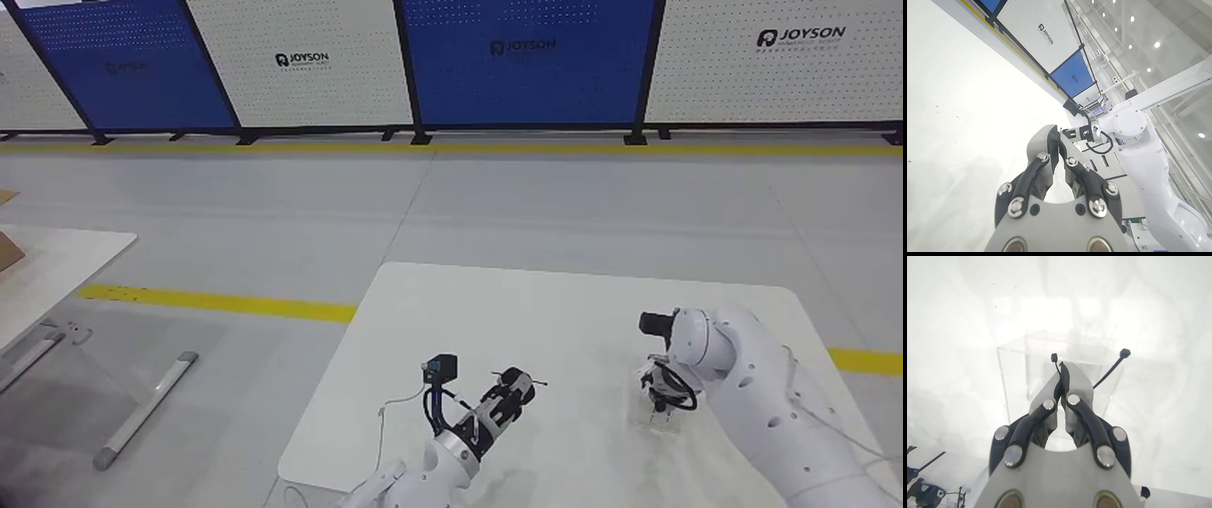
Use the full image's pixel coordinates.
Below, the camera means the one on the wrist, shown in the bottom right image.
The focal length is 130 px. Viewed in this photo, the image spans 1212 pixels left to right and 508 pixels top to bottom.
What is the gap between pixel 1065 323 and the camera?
0.107 m

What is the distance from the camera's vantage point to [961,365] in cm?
15.5

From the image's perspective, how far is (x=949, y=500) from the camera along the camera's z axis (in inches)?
129.54

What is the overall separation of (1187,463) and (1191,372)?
174 mm

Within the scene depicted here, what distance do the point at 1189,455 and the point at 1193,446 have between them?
0.075ft

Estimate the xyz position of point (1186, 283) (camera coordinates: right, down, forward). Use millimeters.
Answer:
(93, -72, 78)

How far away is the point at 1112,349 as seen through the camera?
11.4cm

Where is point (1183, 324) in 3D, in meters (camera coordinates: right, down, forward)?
(0.105, -0.048, 0.093)

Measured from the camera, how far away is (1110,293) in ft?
0.293

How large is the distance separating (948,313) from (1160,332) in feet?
0.667

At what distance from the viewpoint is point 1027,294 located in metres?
0.099

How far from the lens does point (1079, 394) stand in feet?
0.304

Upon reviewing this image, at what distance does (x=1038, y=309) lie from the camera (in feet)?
0.342

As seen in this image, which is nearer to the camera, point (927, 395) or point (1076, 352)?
point (1076, 352)

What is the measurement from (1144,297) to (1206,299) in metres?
0.044

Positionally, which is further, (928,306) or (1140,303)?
(928,306)

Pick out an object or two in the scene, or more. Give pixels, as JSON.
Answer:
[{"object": "black zip tie", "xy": [1054, 357]}, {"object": "small clear box", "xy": [1014, 377]}]

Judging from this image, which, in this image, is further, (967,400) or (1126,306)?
(967,400)
